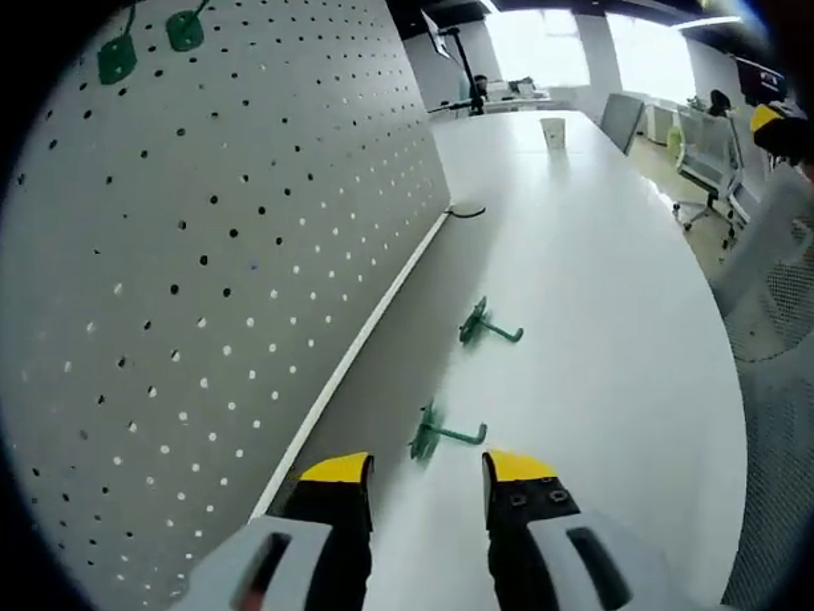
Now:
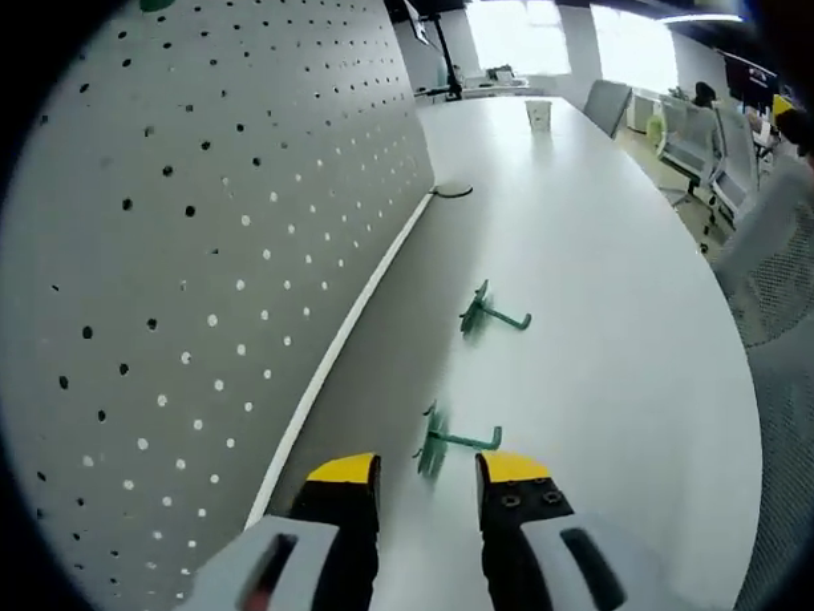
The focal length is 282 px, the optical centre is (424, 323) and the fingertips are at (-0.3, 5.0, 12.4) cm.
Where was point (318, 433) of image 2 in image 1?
[321, 441]
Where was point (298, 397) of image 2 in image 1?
[304, 414]
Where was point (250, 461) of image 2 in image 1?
[257, 467]
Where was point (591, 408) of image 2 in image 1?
[574, 413]
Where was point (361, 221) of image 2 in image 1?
[379, 239]
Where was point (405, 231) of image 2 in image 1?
[419, 251]
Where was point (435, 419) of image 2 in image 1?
[431, 415]
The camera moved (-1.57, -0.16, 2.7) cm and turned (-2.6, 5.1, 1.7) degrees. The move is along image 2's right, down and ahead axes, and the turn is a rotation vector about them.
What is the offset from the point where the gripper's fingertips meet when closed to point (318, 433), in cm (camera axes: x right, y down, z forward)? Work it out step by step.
In image 1: (321, 441)
Lens distortion: too large to triangulate
Depth ≈ 17.2 cm
Right of the camera ≈ -7.2 cm
Down from the camera ≈ 7.5 cm
From the fingertips = (right, down, depth) - fingertips = (-7.2, 7.5, 17.2) - (-0.3, 5.0, 12.4) = (-6.9, 2.5, 4.8) cm
Is that point where the fingertips would close? no
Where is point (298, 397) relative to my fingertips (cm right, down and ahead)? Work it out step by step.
In image 1: (304, 414)
Lens distortion: too large to triangulate
Depth ≈ 17.9 cm
Right of the camera ≈ -8.8 cm
Down from the camera ≈ 5.2 cm
From the fingertips = (right, down, depth) - fingertips = (-8.8, 5.2, 17.9) - (-0.3, 5.0, 12.4) = (-8.5, 0.2, 5.5) cm
Is that point where the fingertips would close? no
